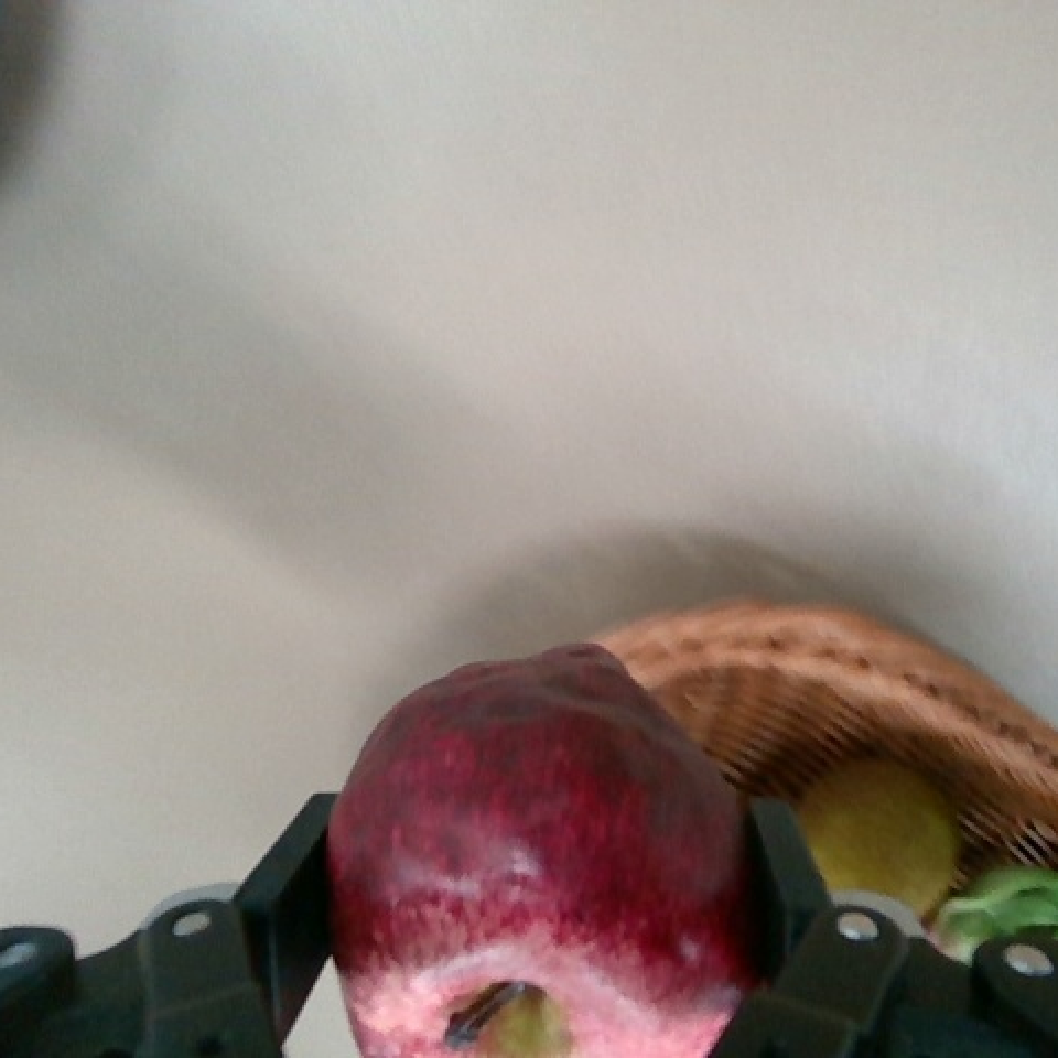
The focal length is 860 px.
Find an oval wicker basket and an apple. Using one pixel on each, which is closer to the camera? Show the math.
Oval wicker basket: at (787, 693), depth: about 32.7 cm
Apple: at (538, 865), depth: about 11.6 cm
Comparison: 11.6 < 32.7
Closer to the camera: apple
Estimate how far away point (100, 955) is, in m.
0.11
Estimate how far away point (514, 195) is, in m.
0.29
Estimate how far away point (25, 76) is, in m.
0.28
